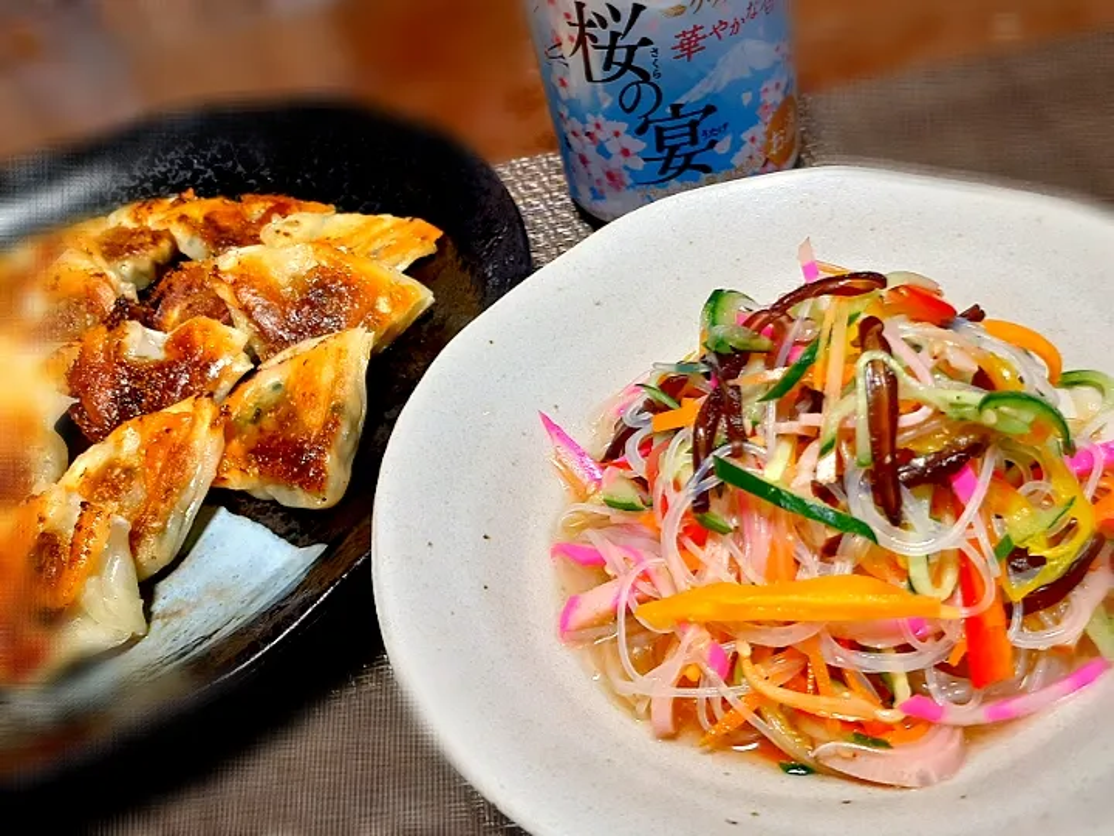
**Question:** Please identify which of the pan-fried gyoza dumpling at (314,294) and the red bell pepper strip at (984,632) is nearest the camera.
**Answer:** The red bell pepper strip

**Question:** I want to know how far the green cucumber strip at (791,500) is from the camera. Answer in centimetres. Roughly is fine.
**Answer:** 31 cm

